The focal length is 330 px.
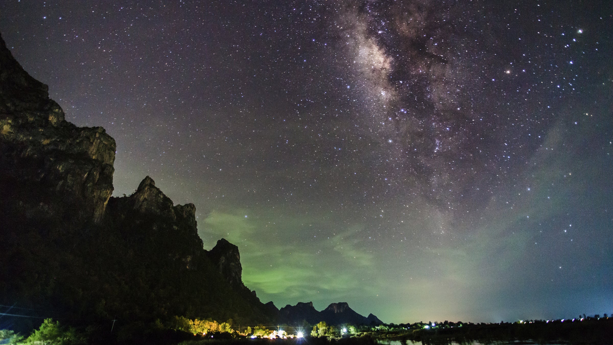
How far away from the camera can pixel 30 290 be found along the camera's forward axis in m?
63.1

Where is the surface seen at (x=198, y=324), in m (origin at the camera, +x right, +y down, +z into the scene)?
(-25.63, 36.21, 78.56)

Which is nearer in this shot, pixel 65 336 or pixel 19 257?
pixel 65 336

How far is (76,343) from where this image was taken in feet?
146

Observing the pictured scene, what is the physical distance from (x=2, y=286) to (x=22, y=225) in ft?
74.9

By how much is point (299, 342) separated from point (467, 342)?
40.9 m

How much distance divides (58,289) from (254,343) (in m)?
46.3

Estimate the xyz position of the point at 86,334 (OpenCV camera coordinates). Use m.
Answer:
(-32.77, 24.07, 49.09)

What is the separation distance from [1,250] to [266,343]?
61.3 m

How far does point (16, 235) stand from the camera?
245ft

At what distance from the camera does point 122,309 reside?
73.5 m

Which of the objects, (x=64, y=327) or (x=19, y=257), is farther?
(x=19, y=257)

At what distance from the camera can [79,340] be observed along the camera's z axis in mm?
45938

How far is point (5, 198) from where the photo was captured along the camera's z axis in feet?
257

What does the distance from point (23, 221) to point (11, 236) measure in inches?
234

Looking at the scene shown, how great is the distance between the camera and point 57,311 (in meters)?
64.1

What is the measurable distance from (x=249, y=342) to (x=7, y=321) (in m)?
37.2

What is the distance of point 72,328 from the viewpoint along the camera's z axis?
153 feet

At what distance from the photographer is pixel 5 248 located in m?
70.9

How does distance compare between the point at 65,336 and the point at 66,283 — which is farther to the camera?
the point at 66,283

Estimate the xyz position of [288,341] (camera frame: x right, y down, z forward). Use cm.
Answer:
(-382, 3621, 7094)
